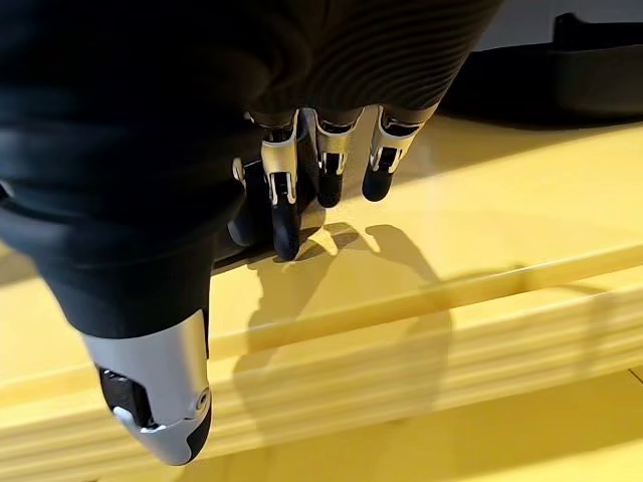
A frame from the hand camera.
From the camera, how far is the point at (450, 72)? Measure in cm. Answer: 7.8 cm
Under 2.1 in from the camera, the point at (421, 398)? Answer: no
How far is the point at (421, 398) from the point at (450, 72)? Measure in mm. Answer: 115 mm
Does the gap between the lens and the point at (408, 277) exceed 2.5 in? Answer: yes
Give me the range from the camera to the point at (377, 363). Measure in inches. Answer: 4.7 in
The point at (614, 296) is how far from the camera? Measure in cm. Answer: 11.2 cm
